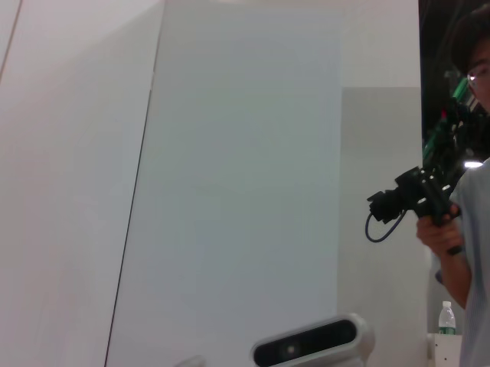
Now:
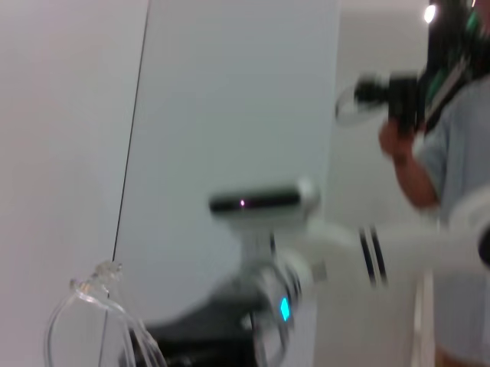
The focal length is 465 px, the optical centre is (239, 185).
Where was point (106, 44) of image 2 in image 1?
[105, 142]
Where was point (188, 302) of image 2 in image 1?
out of view
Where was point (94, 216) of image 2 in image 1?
[84, 326]
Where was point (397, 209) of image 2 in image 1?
[402, 300]
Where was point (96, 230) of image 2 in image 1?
[86, 342]
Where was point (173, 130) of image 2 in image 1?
[172, 227]
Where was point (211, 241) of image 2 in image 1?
[213, 351]
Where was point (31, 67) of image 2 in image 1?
[25, 170]
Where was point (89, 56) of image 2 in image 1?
[88, 155]
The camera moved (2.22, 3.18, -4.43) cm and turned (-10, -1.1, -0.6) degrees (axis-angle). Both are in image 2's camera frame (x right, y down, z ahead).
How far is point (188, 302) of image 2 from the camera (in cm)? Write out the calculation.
Same point in image 1: out of view, so can't triangulate
Depth by eye ≈ 86.1 cm
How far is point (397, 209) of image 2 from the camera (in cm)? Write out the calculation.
Same point in image 1: (402, 300)
Lens distortion: small
Without the rotation = (402, 300) rotated by (10, 1.1, 0.6) degrees = (407, 219)
Disparity in x = 407 - 397 = 10 px
Pixels from centre = 407 - 239 = 168 px
Depth = (focal length · move right - pixels from centre · move ahead) / disparity = (465 · 2.22 - 168 · (-4.43)) / 10 = (1032.3 - (-744.24)) / 10 = 1776.54 / 10 = 177.7 cm
